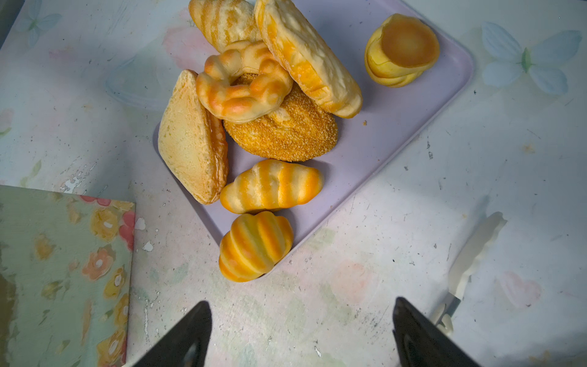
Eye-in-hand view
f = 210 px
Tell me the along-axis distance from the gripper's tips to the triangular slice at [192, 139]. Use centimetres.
19.1 centimetres
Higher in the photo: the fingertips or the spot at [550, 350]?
the fingertips
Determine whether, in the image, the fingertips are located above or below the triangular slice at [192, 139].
below
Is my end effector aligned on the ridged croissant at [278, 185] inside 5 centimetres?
yep
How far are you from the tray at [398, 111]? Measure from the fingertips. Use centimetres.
25.9 centimetres
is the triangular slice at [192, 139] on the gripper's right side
nope
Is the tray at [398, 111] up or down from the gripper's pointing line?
up
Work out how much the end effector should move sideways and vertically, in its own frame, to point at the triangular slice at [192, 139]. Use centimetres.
12.6 centimetres left / 2.8 centimetres up
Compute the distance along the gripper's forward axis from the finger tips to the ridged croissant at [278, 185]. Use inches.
6.2 inches
